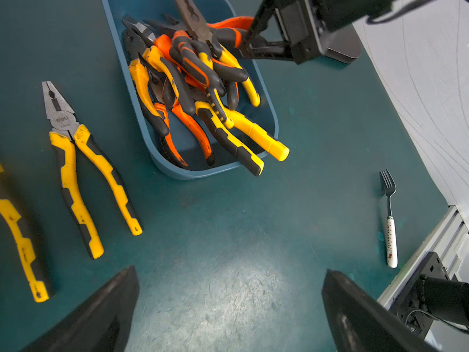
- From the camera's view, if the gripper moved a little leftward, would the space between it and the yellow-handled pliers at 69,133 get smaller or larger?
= smaller
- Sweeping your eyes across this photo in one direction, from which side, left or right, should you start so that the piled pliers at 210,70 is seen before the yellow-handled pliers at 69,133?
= right
